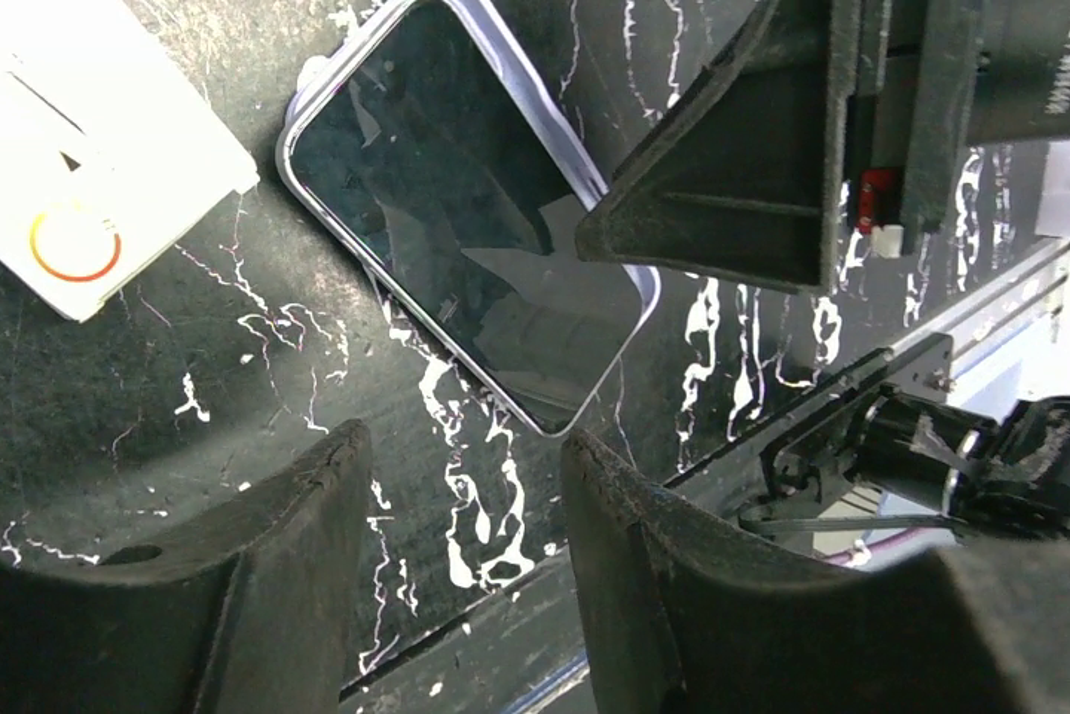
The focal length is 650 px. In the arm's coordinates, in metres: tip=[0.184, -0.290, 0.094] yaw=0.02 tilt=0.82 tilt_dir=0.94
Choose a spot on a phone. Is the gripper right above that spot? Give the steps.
Phone: pixel (434, 159)
Where the gripper would land: (338, 366)
Offset right in the image: about 0.034 m
Offset up in the image: about 0.065 m
Image right, in the arm's axes = (cos(yaw), sin(yaw)) = (cos(0.02), sin(0.02)) = (1.000, 0.020)
Image up, in the arm's axes = (-sin(yaw), cos(yaw)) = (-0.020, 1.000)
Move = offset right * image right + offset up * image up = 0.034 * (1.000, 0.020) + 0.065 * (-0.020, 1.000) = (0.033, 0.066) m
Target = tip + move = (0.184, -0.290) + (0.033, 0.066) = (0.217, -0.224) m
Distance to move = sqrt(0.033^2 + 0.066^2) = 0.074 m
Lined up (within 0.02 m)? 0.074 >= 0.02, so no
